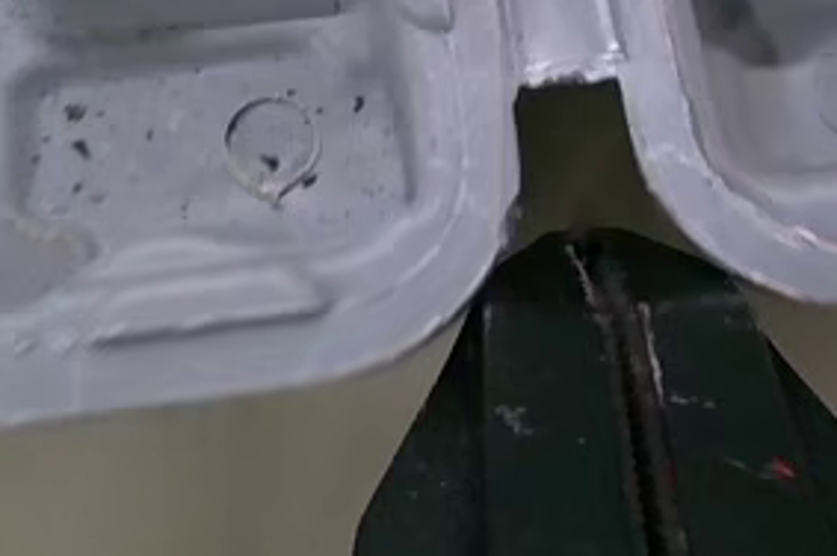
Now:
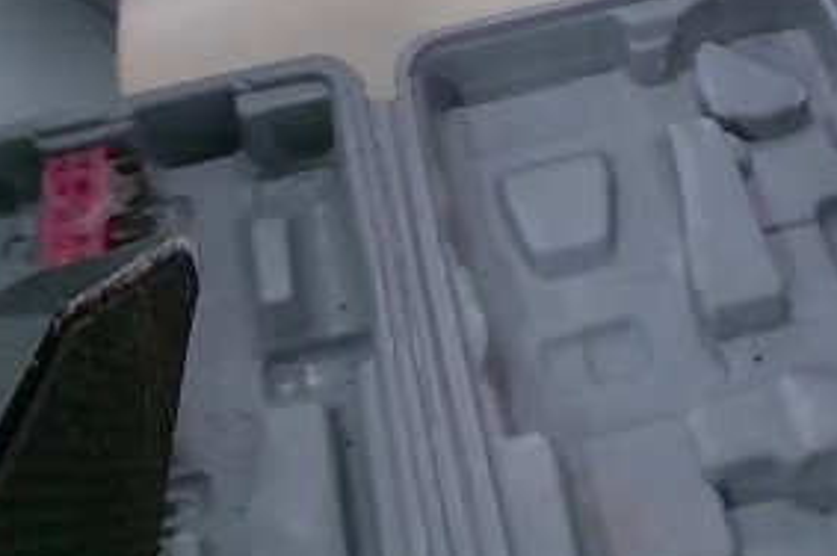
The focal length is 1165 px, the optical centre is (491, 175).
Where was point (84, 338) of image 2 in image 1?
on the gripper
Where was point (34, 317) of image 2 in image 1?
on the gripper
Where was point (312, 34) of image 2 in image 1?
out of view
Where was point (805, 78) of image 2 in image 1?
out of view
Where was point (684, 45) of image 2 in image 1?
out of view
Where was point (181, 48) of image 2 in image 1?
out of view
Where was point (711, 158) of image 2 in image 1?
out of view
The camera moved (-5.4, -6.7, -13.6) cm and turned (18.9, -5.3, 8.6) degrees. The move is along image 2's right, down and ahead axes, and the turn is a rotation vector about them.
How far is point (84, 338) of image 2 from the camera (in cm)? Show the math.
In image 1: it moves with the camera, so can't triangulate
Depth by eye ≈ 7.4 cm
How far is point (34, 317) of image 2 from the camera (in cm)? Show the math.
In image 1: it moves with the camera, so can't triangulate
Depth by eye ≈ 7.2 cm
